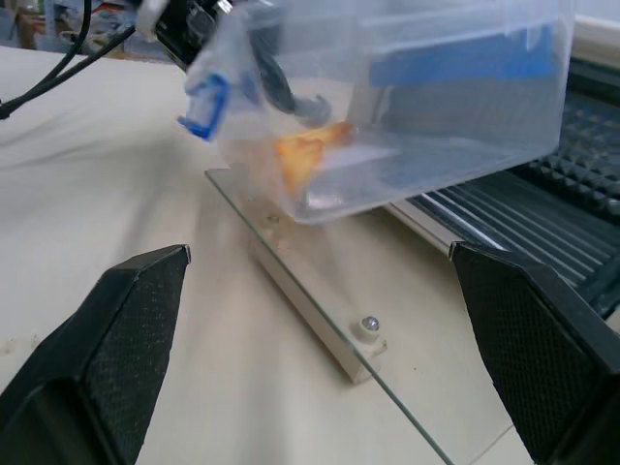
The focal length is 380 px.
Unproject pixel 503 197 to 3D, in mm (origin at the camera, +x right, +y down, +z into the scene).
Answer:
(186, -32, 354)

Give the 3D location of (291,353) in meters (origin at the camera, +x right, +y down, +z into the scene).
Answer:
(-0.007, 0.065, 0.204)

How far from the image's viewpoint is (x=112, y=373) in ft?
0.204

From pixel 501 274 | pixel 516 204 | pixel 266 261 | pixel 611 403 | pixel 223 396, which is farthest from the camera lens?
pixel 516 204

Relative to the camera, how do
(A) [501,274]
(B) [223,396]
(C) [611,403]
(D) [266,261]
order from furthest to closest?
(D) [266,261] > (B) [223,396] > (A) [501,274] > (C) [611,403]

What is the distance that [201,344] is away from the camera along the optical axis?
198 mm

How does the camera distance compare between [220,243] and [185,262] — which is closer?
[185,262]

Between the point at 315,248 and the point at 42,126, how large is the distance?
296mm

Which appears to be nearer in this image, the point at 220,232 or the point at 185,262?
the point at 185,262

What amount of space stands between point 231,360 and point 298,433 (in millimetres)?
49

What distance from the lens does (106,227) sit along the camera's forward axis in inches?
10.44

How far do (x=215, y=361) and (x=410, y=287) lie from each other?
0.476 ft

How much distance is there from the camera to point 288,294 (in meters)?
0.236

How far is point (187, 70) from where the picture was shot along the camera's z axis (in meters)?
0.252

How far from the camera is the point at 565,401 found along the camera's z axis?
2.38 inches

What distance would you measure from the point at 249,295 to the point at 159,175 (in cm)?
16.7

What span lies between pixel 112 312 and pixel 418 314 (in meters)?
0.214

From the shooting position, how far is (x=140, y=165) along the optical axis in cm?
34.9

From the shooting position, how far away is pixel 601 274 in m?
0.264

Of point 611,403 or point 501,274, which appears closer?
point 611,403

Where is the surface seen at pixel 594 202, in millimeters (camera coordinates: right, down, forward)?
(255, -25, 332)

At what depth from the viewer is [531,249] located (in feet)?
0.953

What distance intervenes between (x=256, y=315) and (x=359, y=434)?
0.277ft
